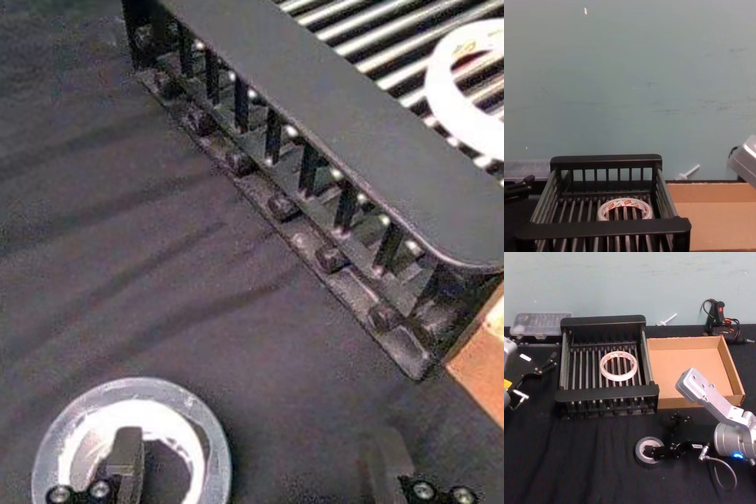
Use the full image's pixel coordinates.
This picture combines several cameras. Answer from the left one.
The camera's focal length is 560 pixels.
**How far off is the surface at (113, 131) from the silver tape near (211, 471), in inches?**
~7.3 in

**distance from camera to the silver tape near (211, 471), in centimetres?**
~16.6 cm

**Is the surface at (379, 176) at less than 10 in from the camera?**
yes

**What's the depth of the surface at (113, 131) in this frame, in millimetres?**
~286 mm

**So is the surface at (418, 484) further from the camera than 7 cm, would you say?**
yes

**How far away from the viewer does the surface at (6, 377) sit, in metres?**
~0.208 m

